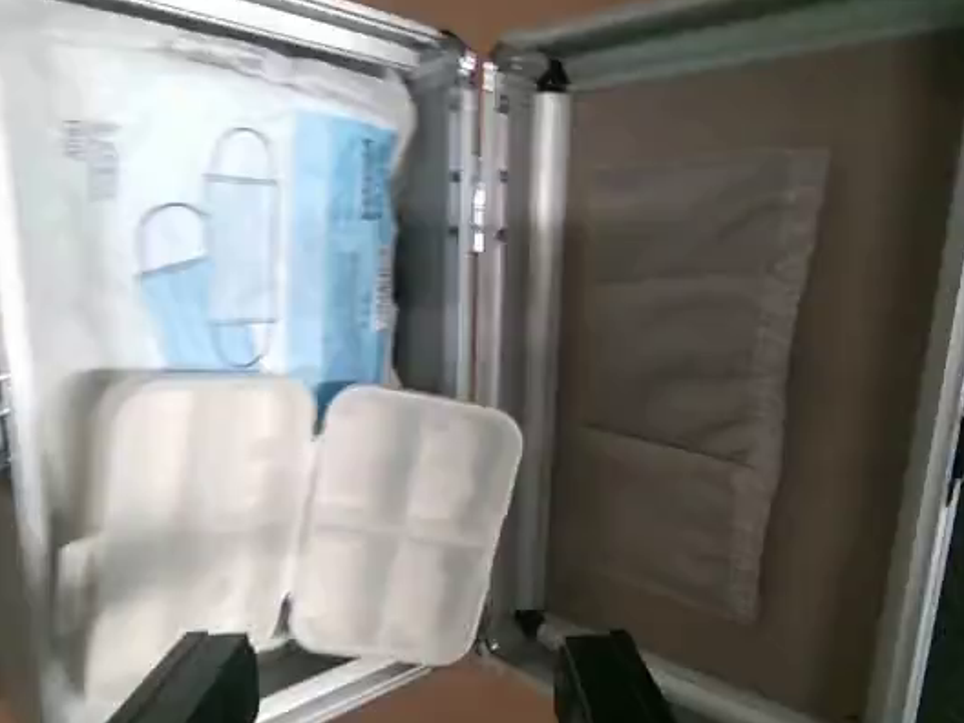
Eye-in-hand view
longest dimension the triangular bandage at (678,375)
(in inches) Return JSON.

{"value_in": 6.5}

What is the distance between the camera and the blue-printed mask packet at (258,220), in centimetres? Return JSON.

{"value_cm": 23.3}

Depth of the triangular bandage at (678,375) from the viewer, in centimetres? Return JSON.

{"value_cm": 25.3}

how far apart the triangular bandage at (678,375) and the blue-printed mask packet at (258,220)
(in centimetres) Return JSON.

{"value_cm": 15.5}

